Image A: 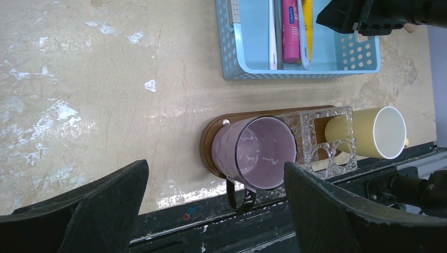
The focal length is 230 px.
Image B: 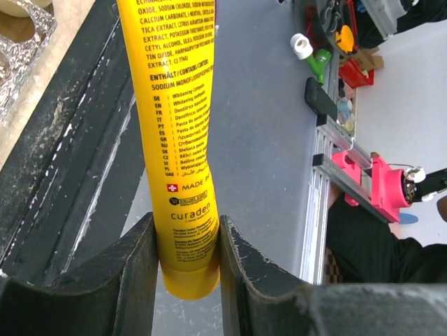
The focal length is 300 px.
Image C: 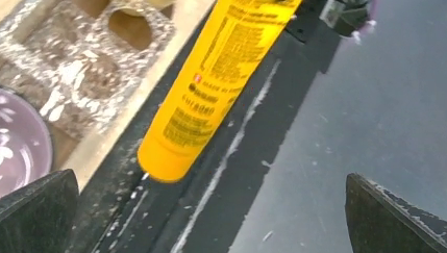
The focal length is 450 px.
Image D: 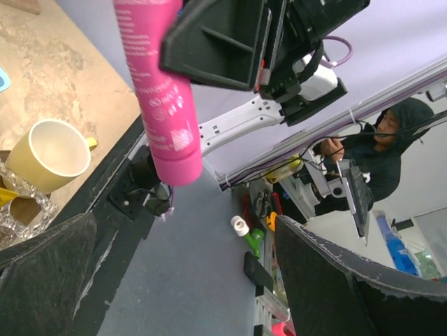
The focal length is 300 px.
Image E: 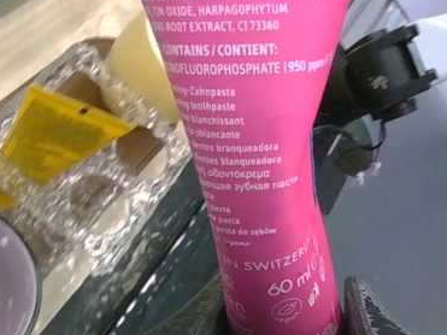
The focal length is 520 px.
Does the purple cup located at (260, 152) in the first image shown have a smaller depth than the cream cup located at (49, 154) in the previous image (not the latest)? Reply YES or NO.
YES
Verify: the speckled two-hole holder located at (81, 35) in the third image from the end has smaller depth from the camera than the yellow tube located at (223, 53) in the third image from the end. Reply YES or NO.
NO
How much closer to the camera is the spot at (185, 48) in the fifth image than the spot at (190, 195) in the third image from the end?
36.5 cm
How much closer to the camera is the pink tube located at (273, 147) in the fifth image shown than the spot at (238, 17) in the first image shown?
21.0 cm
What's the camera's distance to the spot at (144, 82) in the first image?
32.3 cm
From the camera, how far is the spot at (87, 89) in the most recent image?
33.6 cm
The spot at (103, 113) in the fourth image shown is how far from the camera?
65.0 cm
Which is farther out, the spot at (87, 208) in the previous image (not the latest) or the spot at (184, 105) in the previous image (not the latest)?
The spot at (87, 208) in the previous image (not the latest)
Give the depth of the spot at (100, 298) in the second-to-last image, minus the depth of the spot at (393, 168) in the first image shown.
-10.5 cm
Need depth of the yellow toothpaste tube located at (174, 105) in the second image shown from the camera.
8.8 cm
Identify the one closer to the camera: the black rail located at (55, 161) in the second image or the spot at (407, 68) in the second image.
The black rail located at (55, 161) in the second image
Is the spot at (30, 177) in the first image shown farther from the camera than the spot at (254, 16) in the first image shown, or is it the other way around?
The spot at (254, 16) in the first image shown
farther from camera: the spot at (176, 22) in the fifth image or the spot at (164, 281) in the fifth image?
The spot at (164, 281) in the fifth image
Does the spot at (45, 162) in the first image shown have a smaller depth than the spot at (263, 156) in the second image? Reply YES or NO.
YES
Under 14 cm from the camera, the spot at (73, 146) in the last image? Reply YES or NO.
NO
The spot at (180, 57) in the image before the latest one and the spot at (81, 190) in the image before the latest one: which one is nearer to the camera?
The spot at (180, 57) in the image before the latest one
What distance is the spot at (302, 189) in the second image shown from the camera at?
67.9 cm
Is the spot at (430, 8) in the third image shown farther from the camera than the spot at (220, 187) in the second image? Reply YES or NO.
YES
